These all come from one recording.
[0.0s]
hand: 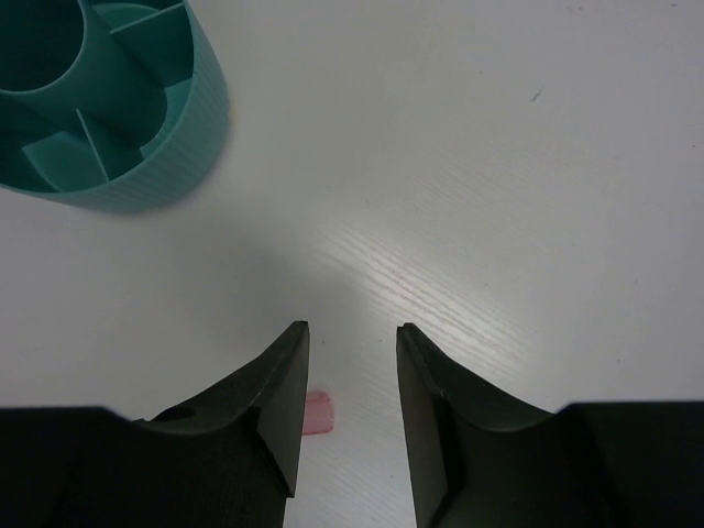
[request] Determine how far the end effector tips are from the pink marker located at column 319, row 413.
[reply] approximately 7.1 inches
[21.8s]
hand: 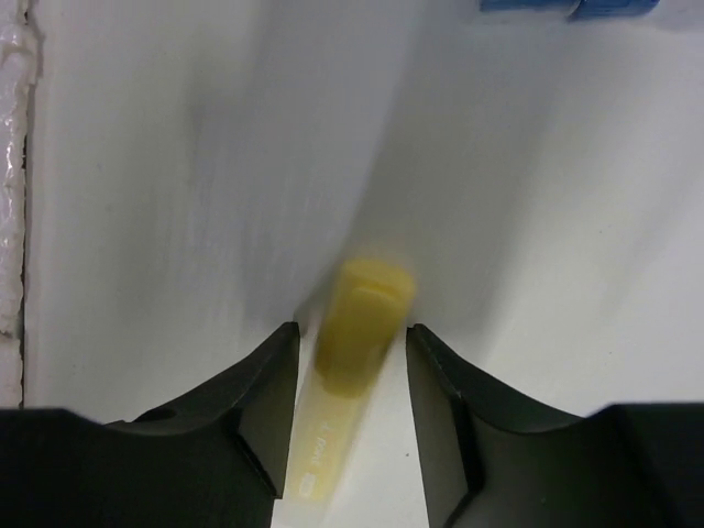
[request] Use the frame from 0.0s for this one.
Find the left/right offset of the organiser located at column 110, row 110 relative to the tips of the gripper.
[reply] left 5.3 inches
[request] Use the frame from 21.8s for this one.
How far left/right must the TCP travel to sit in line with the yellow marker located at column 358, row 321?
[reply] right 0.1 inches
